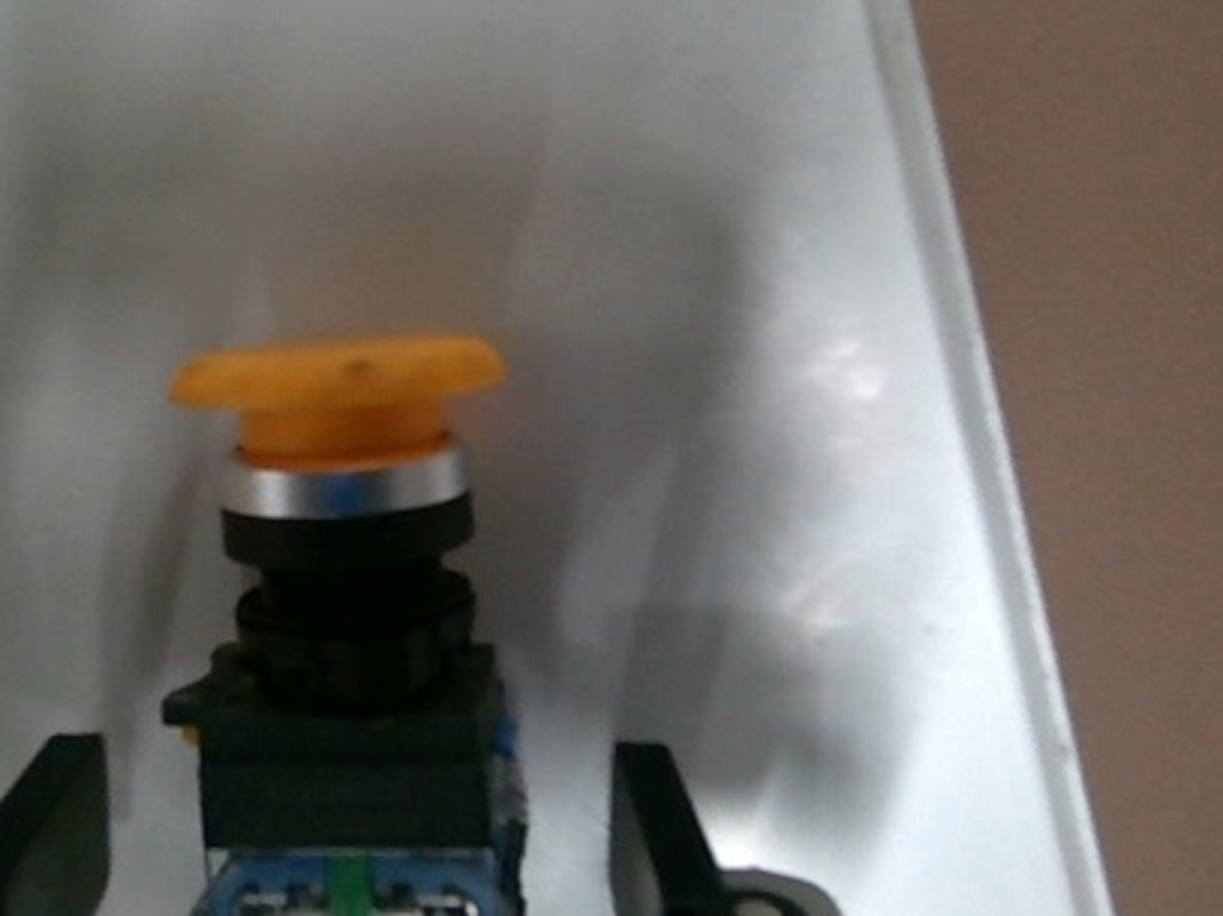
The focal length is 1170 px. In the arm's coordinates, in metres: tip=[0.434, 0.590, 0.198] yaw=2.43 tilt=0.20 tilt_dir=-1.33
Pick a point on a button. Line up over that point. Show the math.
Button: pixel (344, 415)
Where the gripper would land: (363, 794)
Offset right in the image: about 0.005 m
Offset up in the image: about 0.054 m
Image right, in the arm's axes = (cos(yaw), sin(yaw)) = (cos(2.43), sin(2.43)) = (-0.757, 0.653)
Image up, in the arm's axes = (-sin(yaw), cos(yaw)) = (-0.653, -0.757)
Move = offset right * image right + offset up * image up = 0.005 * (-0.757, 0.653) + 0.054 * (-0.653, -0.757) = (-0.039, -0.038) m
Goal = tip + move = (0.434, 0.590) + (-0.039, -0.038) = (0.395, 0.552) m
Length of the move = sqrt((-0.039)^2 + (-0.038)^2) = 0.054 m
Already lined up (within 0.02 m)? 0.054 >= 0.02, so no
